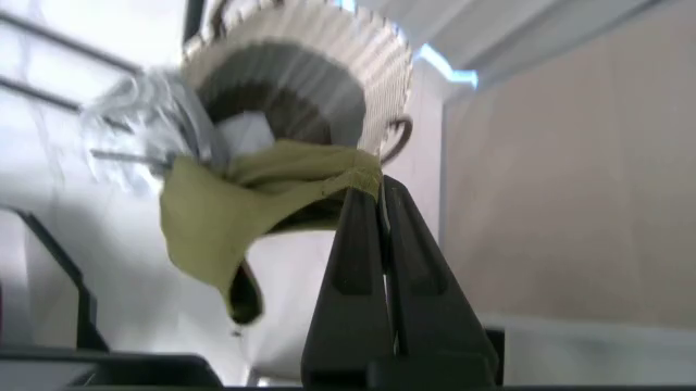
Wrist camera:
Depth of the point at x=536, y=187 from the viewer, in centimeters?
96.7 cm.

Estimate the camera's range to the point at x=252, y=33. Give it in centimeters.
60.4 cm.

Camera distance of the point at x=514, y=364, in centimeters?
103.5 cm.

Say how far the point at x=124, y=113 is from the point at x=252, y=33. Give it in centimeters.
28.3 cm.

